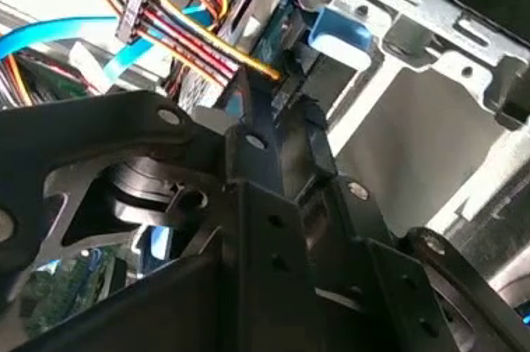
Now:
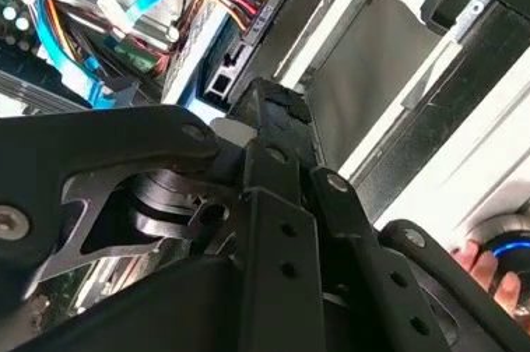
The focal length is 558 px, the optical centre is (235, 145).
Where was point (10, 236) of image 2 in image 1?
on the gripper
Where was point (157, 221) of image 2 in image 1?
moved
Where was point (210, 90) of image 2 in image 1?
hidden
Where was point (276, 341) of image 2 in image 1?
on the gripper
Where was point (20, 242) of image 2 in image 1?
on the gripper
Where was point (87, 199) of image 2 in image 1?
on the gripper
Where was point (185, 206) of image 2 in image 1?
moved
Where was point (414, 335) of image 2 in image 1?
on the gripper
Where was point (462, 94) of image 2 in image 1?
out of view
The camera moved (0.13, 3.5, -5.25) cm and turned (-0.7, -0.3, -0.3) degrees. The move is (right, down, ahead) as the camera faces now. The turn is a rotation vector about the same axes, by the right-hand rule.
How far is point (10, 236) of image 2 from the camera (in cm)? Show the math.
Same point in image 1: it moves with the camera, so can't triangulate
Depth by eye ≈ 7.0 cm
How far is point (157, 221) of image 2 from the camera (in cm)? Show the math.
Same point in image 1: it moved, so can't triangulate
Depth by eye ≈ 10.7 cm
